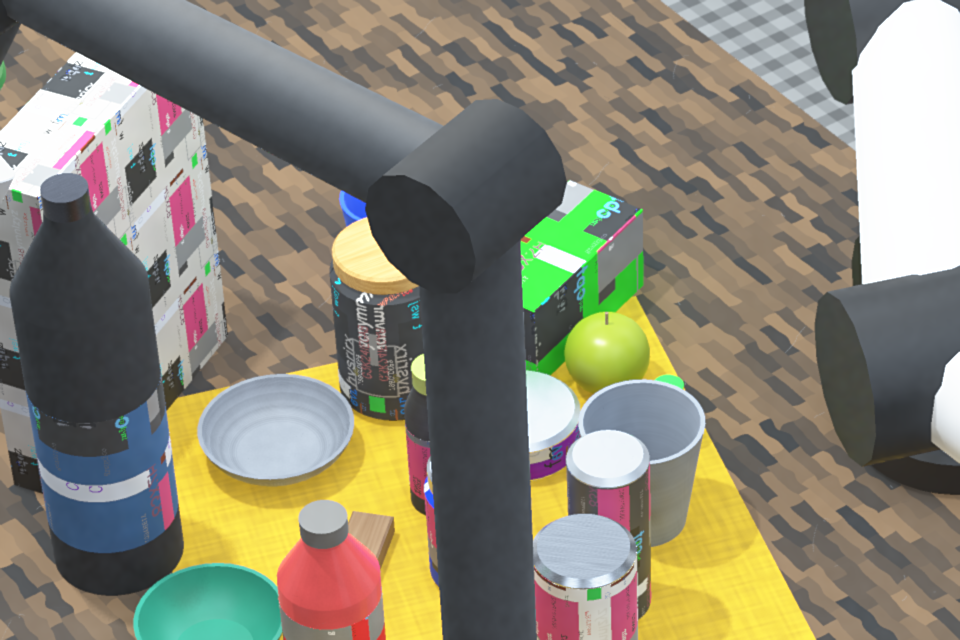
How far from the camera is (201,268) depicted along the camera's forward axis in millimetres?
2361

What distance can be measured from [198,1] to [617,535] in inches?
33.39

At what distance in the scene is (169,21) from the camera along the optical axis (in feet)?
5.32

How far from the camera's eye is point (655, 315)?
242.9 cm

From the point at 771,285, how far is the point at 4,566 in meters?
0.60

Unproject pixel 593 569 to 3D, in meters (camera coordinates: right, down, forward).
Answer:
(0.070, 0.154, 2.058)

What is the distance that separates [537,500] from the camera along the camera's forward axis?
228.4cm

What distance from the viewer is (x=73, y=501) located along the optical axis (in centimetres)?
217.9

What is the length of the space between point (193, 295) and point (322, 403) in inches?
4.72

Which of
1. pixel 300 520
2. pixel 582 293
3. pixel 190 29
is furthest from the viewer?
pixel 582 293

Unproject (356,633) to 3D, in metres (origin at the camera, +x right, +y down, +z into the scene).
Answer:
(-0.077, 0.194, 2.072)

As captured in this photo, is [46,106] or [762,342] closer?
[46,106]

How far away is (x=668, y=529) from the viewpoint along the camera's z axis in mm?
2238

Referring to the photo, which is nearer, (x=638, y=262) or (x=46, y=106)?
(x=46, y=106)

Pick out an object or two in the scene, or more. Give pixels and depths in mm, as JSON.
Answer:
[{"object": "bowl", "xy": [276, 429], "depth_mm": 2345}]

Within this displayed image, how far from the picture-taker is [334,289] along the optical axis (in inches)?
90.43

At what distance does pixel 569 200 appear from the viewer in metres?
2.42

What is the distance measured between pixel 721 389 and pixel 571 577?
1.146 feet
